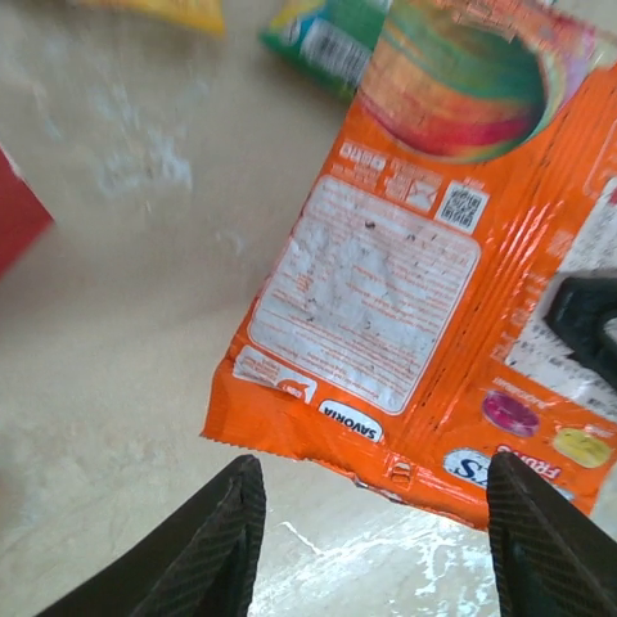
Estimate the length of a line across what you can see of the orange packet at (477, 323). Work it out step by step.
Physical size ≈ 15.1 cm
Edges: (393, 498), (613, 43)
Apparent size = sqrt((613 - 393)^2 + (498 - 43)^2) = 505 px
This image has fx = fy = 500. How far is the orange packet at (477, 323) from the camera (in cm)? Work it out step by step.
Distance from the camera = focal length * physical size / apparent size = 500 * 15.1 / 505 = 15.0 cm
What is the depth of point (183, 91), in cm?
24.1
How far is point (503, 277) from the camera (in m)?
0.14
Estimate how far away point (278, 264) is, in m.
0.16
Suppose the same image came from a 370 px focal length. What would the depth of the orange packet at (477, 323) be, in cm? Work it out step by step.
Distance from the camera = focal length * physical size / apparent size = 370 * 15.1 / 505 = 11.1 cm
